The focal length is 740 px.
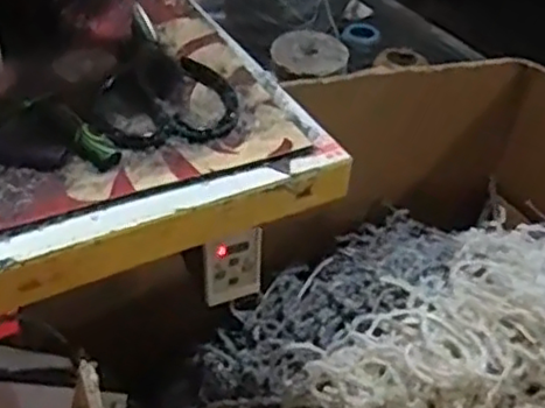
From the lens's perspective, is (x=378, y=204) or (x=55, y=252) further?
(x=378, y=204)

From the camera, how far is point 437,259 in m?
0.774

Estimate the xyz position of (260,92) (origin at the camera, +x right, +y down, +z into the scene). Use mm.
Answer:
(-10, -91, 607)

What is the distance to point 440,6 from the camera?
2323mm

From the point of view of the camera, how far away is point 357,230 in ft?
3.306

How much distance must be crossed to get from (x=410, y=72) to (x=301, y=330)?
333mm

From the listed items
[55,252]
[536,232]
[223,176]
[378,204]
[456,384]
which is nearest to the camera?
[55,252]

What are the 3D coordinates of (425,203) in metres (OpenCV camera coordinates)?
(0.218, -0.001, 1.065)

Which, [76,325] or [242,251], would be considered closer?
[242,251]

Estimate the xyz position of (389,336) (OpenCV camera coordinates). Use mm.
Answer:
(109, 123, 695)

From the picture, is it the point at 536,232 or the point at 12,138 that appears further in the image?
the point at 536,232

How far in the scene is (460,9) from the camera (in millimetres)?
2307

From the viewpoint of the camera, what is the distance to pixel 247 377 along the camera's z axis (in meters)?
0.826

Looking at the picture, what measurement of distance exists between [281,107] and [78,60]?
18.1 centimetres

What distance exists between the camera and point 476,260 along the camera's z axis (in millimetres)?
736

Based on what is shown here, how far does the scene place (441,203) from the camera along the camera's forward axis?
3.552ft

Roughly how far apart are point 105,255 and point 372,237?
1.837 ft

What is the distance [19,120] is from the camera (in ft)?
1.840

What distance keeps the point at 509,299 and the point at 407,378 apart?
0.394ft

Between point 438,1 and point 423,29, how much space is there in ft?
1.459

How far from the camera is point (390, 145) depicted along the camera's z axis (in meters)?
0.961

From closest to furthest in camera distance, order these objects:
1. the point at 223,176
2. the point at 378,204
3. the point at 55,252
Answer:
the point at 55,252 → the point at 223,176 → the point at 378,204

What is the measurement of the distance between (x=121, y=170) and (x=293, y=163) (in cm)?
12.5
